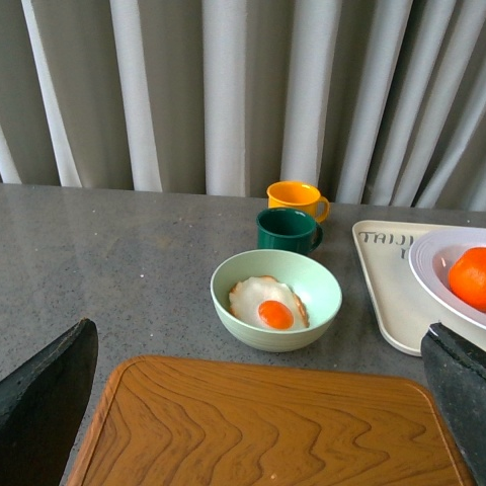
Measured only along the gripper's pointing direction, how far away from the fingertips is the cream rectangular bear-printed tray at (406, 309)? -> Around 11.1 inches forward.
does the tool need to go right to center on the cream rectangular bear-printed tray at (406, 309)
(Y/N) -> Y
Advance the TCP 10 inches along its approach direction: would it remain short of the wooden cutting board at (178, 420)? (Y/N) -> N
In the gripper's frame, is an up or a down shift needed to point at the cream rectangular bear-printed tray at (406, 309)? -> Move the gripper down.
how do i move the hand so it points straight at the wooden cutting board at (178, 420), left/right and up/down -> Roughly 1.6 inches left and 8.2 inches down.
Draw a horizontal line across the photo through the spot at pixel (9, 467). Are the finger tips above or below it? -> The finger tips appear above the spot at pixel (9, 467) in the photo.
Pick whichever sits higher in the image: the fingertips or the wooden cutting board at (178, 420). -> In the image, the fingertips appear higher than the wooden cutting board at (178, 420).
